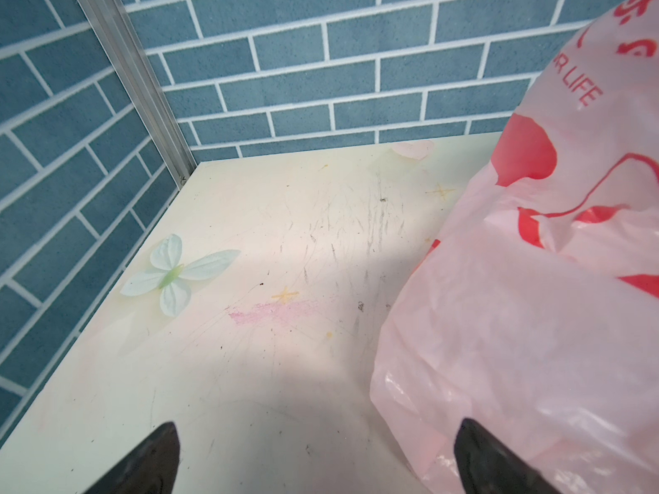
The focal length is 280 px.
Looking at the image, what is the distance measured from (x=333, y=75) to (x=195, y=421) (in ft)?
1.296

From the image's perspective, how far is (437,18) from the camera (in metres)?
0.344

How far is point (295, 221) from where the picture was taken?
314mm

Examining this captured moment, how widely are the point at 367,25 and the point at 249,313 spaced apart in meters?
0.338

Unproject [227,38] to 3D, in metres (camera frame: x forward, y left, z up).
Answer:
(0.369, 0.131, 0.244)

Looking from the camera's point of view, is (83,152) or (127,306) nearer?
(127,306)

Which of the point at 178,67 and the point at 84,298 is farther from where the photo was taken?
the point at 178,67

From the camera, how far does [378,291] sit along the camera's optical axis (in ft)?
0.775

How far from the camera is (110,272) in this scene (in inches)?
13.40

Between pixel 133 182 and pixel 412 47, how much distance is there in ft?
1.310

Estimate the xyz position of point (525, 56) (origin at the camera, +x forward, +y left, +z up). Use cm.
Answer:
(36.2, -23.0, 20.8)

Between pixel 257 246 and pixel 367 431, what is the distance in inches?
7.60

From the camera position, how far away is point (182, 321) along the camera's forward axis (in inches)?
9.31

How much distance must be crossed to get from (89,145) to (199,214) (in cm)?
14.3

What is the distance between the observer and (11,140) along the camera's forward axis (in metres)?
0.252

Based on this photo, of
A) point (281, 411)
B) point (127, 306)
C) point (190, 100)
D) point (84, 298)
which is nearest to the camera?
point (281, 411)

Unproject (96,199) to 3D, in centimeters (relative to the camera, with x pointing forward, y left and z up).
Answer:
(33.0, 28.2, 5.3)

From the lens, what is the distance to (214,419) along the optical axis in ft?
0.579

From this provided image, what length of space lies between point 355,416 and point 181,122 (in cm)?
46.4

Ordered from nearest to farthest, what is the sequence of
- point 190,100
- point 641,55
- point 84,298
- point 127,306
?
point 641,55 → point 127,306 → point 84,298 → point 190,100

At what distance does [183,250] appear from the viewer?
0.995ft

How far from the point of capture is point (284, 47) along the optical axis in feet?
1.219

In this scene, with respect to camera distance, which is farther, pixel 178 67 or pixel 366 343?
pixel 178 67
